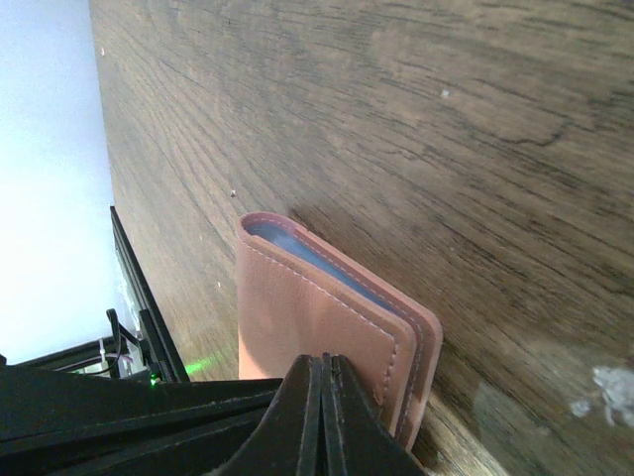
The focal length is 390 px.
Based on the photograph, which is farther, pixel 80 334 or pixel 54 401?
pixel 80 334

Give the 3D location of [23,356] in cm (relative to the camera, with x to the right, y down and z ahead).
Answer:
(-50.1, 20.3, 65.6)

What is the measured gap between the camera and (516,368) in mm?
72

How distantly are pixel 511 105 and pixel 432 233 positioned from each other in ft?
0.096

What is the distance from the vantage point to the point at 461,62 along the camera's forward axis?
6.9cm

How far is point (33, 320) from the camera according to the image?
62.5cm

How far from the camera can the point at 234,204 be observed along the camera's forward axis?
17.0cm

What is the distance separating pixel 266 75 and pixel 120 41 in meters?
0.242

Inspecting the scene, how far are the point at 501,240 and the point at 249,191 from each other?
106 mm

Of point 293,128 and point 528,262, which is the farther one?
point 293,128

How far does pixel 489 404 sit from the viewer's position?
0.256 feet

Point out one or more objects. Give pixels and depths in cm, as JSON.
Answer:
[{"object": "cover", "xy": [307, 317], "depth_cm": 10.1}]

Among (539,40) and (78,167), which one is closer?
(539,40)

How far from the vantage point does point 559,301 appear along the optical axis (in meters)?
0.063

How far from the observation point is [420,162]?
0.266ft

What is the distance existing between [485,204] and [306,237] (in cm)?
5.9

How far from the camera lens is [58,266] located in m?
0.592

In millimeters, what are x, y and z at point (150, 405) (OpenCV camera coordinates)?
(-36, 37, 85)
